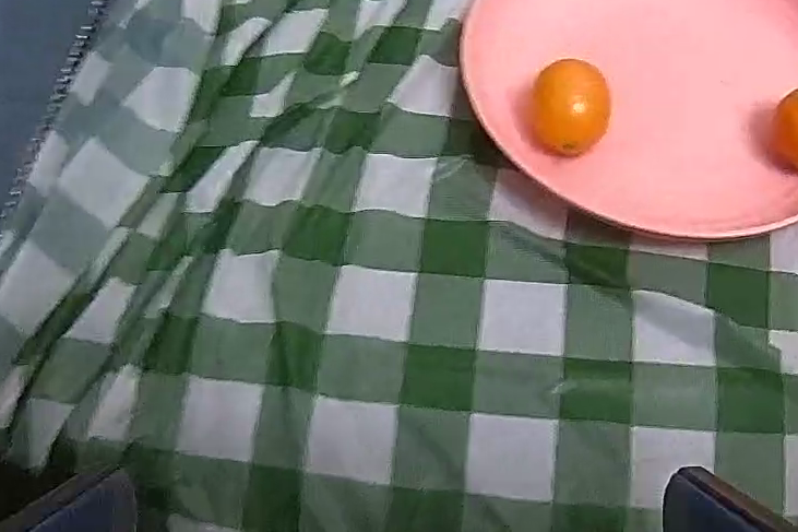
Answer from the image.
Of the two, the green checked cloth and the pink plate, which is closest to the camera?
the green checked cloth
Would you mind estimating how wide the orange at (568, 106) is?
approx. 3.5 centimetres
